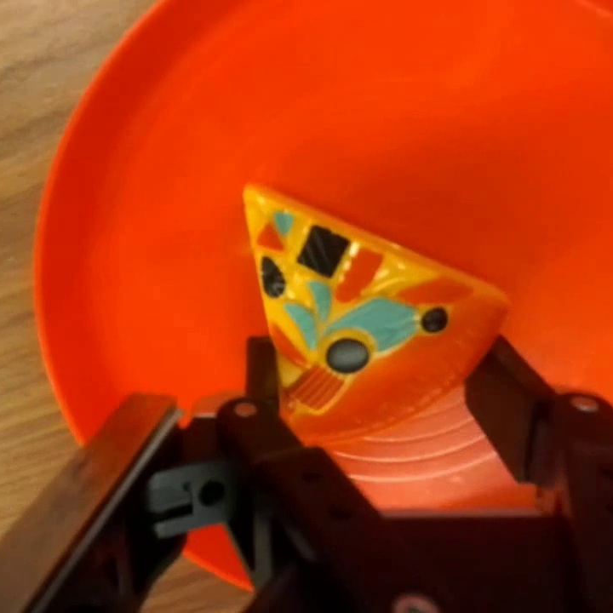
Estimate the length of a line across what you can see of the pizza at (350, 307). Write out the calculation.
True size ≈ 5.2 cm
Opposite edges: (300, 424), (380, 238)
Size in the image = sqrt((380 - 300)^2 + (424 - 238)^2) = 202 px
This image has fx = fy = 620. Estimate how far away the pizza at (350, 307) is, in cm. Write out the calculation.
Depth = focal length * true size / size in the image = 620 * 5.2 / 202 = 16.0 cm
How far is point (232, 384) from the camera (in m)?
0.19
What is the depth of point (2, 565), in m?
0.08
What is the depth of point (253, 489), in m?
0.10
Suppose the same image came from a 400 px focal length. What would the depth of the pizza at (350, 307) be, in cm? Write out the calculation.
Depth = focal length * true size / size in the image = 400 * 5.2 / 202 = 10.3 cm
